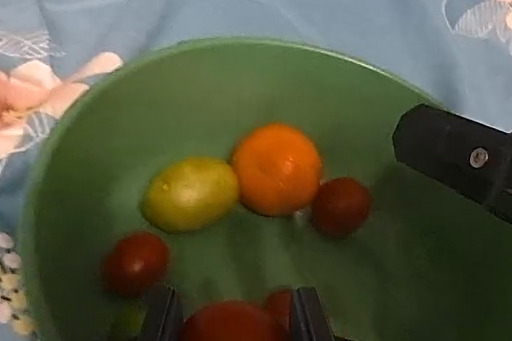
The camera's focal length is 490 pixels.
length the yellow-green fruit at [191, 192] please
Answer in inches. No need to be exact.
2 in
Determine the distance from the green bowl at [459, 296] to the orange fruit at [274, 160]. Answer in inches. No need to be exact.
4 in
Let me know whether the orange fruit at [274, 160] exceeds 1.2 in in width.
Yes
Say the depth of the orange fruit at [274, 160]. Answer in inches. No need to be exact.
9 in
